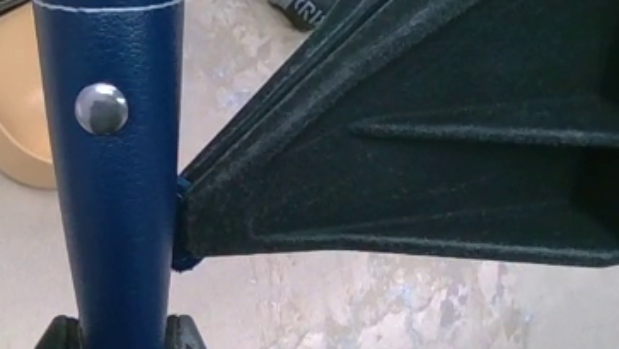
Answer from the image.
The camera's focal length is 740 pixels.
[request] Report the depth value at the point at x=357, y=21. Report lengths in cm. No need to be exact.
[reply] The camera is 13 cm from the point at x=357, y=21.
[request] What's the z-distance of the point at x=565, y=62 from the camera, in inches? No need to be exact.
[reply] The point at x=565, y=62 sits about 5 in away.
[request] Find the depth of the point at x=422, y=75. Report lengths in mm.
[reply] Maybe 128 mm.
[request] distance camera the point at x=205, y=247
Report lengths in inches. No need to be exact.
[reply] The camera is 5 in from the point at x=205, y=247.
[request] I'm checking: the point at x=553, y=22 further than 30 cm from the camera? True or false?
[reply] False.
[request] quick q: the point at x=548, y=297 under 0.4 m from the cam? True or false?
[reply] False.
